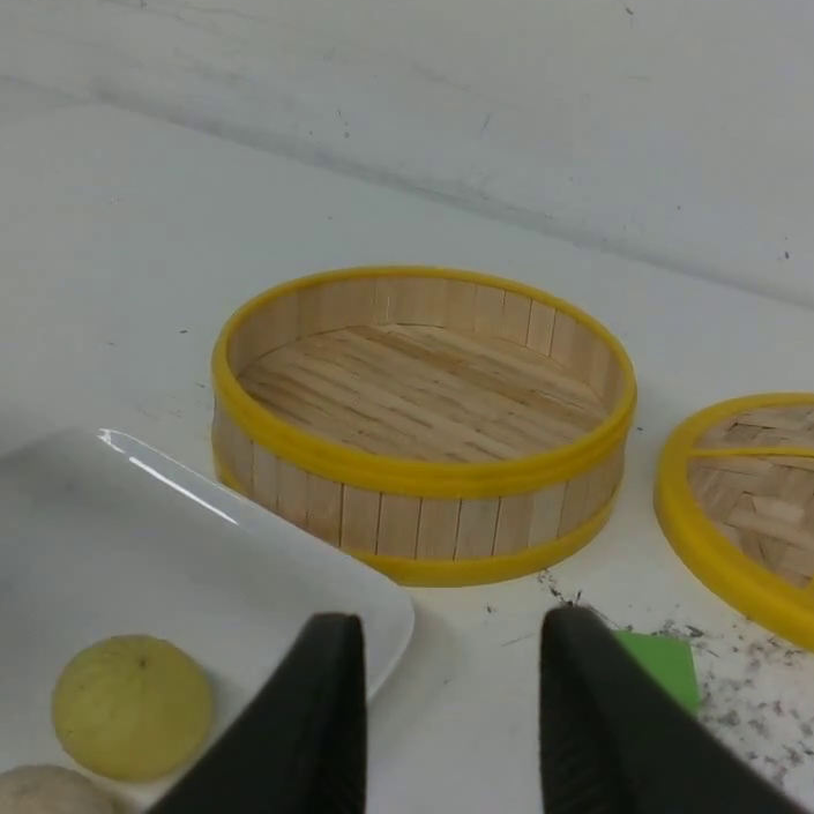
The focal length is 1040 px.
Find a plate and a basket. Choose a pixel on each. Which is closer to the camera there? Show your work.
Plate: pixel (88, 544), depth ≈ 49.0 cm
Basket: pixel (426, 388), depth ≈ 59.1 cm
Comparison: 49.0 < 59.1
Closer to the camera: plate
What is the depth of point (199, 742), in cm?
38.5
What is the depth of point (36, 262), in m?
0.767
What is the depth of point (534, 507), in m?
0.480
